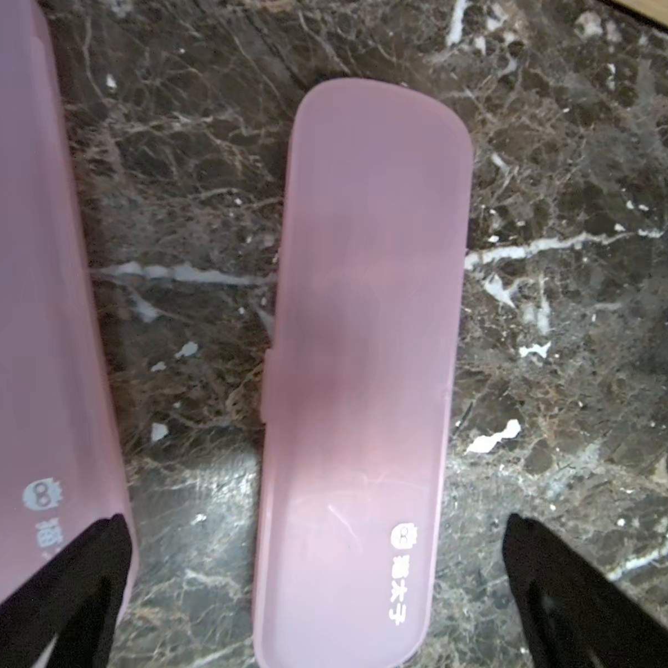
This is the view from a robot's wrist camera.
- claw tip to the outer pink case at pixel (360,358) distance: 7.4 cm.
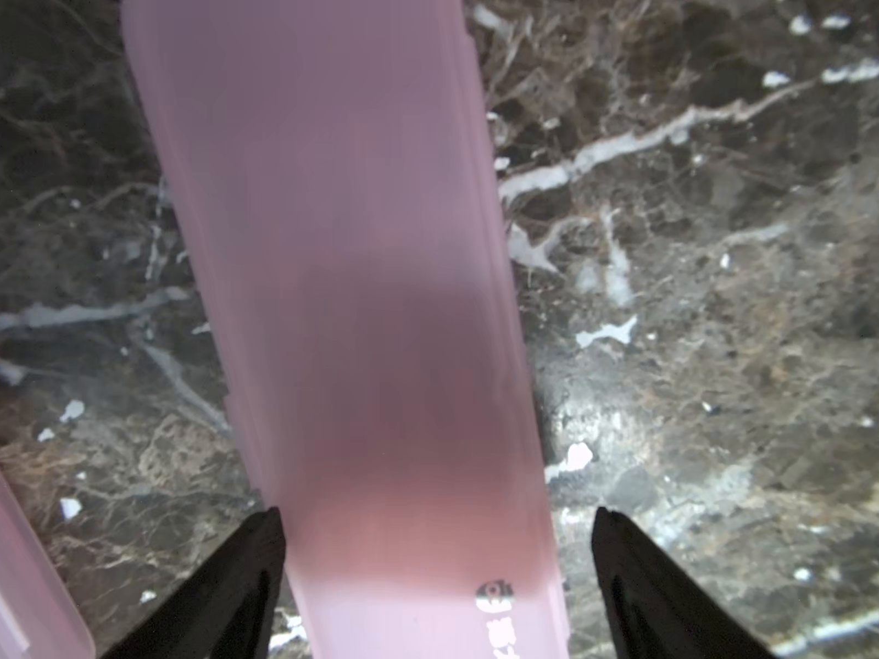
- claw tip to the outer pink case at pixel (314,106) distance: 10.8 cm.
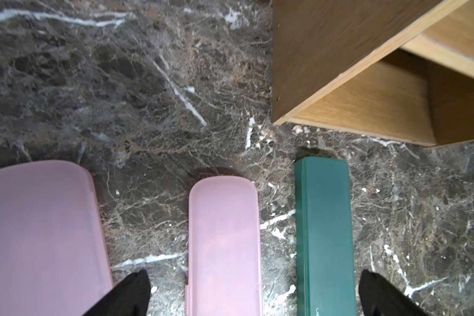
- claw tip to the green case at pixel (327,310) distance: 19.1 cm.
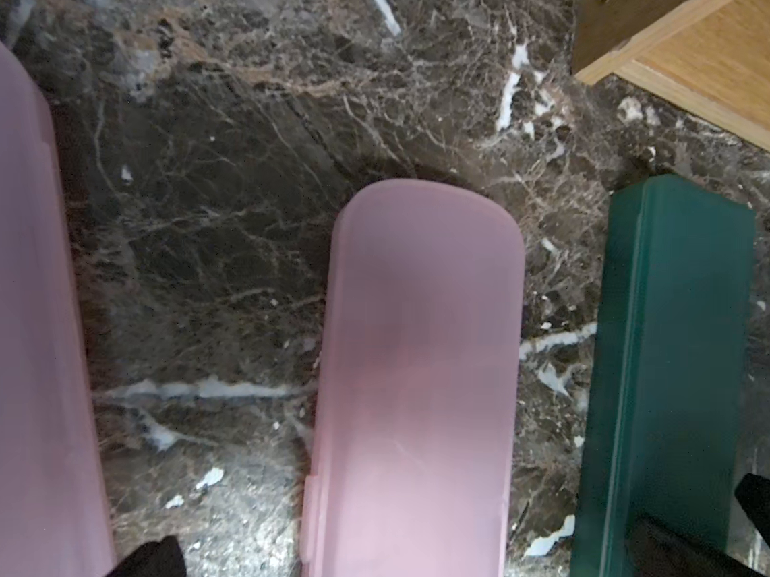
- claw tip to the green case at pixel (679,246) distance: 17.3 cm.
